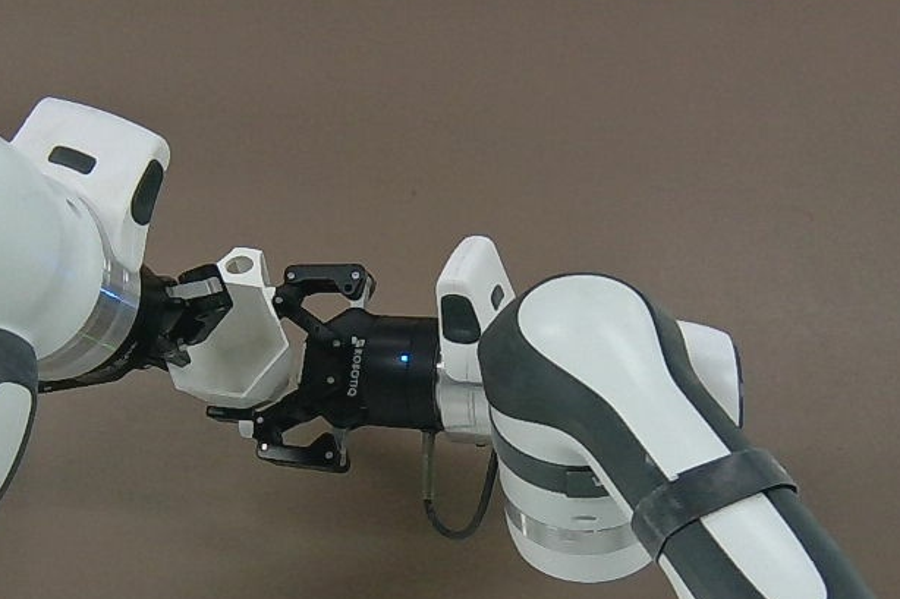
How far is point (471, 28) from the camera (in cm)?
88.2
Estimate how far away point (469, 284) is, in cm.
58.6
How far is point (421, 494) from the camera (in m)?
0.860
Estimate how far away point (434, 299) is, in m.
0.866
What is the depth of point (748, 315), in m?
0.861
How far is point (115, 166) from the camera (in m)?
0.461
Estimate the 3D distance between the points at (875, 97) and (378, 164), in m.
0.443
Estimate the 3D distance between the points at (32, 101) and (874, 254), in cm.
75.1
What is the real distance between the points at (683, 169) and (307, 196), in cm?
33.2
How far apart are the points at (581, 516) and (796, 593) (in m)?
0.146
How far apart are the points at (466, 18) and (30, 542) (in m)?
0.593
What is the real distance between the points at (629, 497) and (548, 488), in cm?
8.3
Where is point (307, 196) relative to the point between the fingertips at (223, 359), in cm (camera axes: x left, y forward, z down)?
-4.3, 16.4, -15.6
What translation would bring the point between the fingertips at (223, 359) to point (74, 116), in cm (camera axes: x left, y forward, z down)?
2.7, -23.9, -9.4
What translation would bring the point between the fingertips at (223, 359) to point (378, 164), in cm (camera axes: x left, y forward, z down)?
-10.6, 16.7, -18.5
